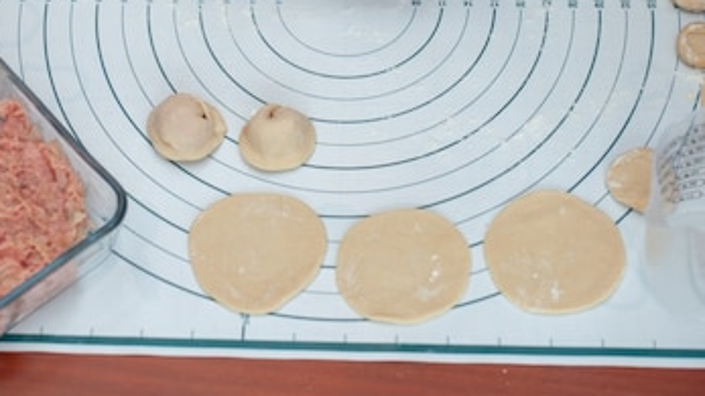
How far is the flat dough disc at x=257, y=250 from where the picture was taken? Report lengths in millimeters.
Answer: The flat dough disc at x=257, y=250 is at a depth of 1024 mm.
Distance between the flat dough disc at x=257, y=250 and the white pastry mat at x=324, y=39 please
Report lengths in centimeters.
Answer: The distance of the flat dough disc at x=257, y=250 from the white pastry mat at x=324, y=39 is about 14.8 cm.
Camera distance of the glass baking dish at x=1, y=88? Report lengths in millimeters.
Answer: The estimated depth of the glass baking dish at x=1, y=88 from the camera is 1048 mm.
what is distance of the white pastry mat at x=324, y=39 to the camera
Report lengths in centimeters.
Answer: In camera coordinates, the white pastry mat at x=324, y=39 has a depth of 111.7 cm.
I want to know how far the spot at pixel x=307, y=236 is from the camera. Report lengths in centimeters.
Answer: The spot at pixel x=307, y=236 lies at roughly 102.9 cm from the camera.
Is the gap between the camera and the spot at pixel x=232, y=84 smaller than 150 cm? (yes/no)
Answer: Yes.
